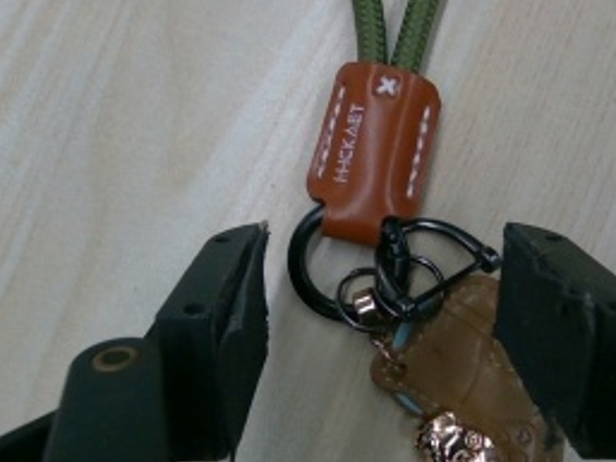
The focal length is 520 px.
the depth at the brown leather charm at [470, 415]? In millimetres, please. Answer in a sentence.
The brown leather charm at [470, 415] has a depth from the camera of 109 mm.
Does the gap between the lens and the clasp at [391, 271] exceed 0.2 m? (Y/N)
N
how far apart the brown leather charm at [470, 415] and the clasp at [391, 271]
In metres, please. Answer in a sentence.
The brown leather charm at [470, 415] and the clasp at [391, 271] sit about 0.035 m from each other.
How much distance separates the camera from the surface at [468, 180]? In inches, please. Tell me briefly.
The surface at [468, 180] is at a depth of 4.7 in.
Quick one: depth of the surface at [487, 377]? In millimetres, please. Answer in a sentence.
Looking through the camera, the surface at [487, 377] is about 109 mm away.
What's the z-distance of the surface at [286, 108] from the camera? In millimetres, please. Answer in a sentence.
Measured from the camera, the surface at [286, 108] is 127 mm away.
